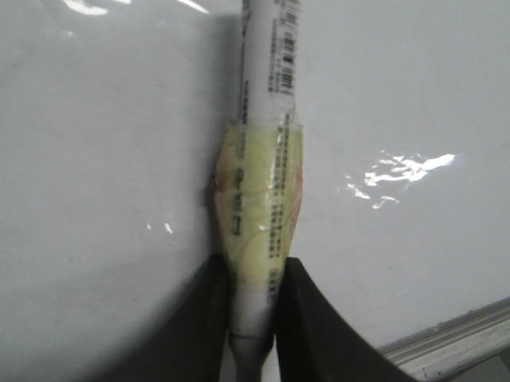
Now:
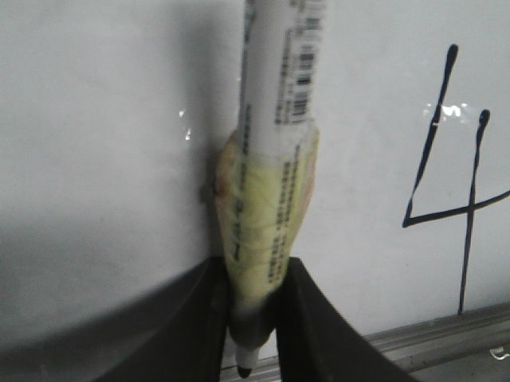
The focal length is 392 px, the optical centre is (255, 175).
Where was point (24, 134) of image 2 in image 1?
out of view
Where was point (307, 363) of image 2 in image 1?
on the gripper
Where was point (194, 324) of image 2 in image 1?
on the gripper
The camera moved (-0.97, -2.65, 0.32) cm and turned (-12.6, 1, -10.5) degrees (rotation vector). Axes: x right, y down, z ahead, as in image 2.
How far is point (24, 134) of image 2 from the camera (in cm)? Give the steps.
Same point in image 1: out of view, so can't triangulate
Estimated depth ≈ 9.4 cm
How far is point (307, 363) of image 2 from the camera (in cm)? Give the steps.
Same point in image 1: it moves with the camera, so can't triangulate
Estimated depth ≈ 6.7 cm
